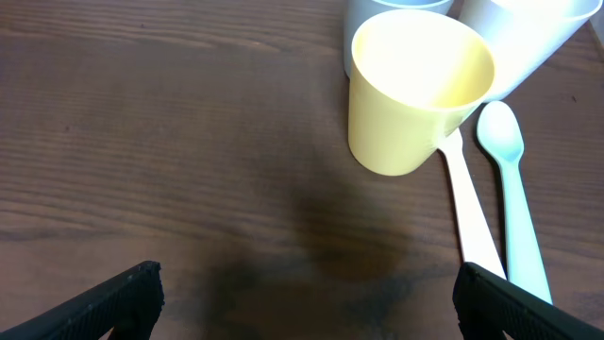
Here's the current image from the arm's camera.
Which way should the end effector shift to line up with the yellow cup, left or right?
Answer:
right
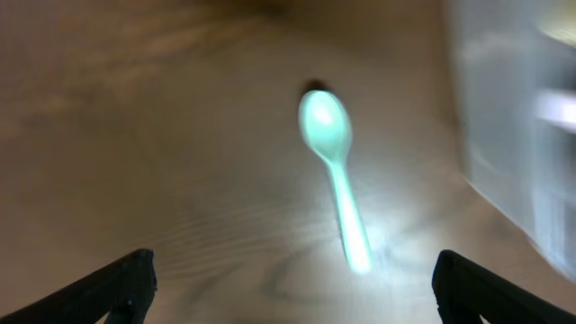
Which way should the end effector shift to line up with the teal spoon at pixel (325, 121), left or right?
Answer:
right
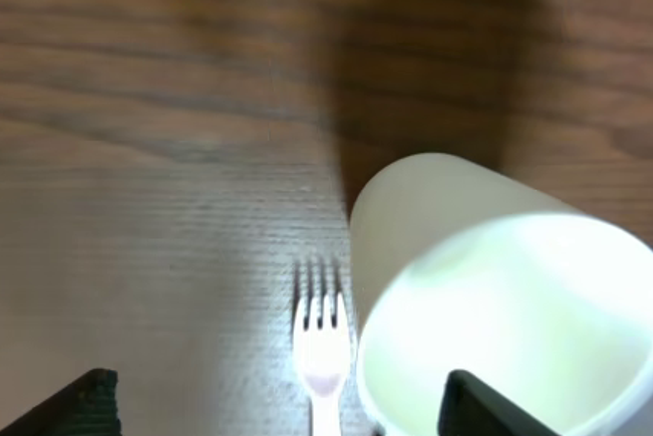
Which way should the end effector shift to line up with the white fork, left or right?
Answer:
right
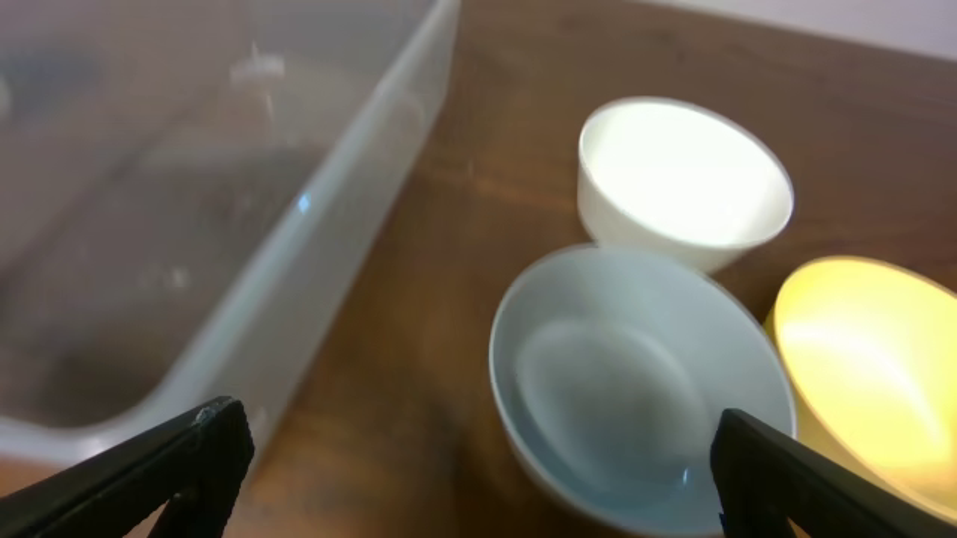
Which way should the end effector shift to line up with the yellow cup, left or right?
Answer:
right
